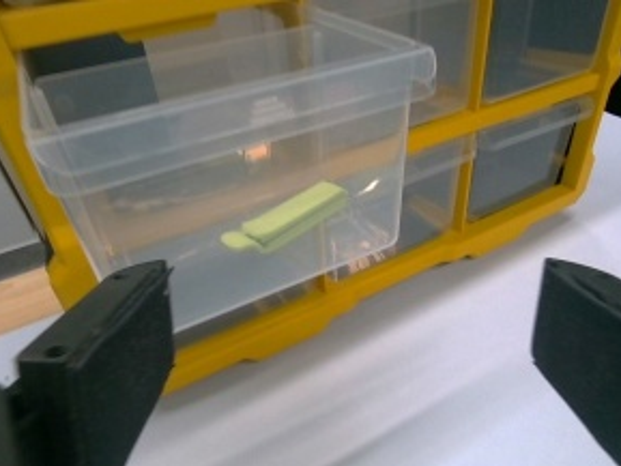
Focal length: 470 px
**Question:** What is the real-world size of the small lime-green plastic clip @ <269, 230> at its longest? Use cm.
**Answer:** around 4.4 centimeters

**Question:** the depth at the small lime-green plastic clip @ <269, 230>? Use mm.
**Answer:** around 164 millimeters

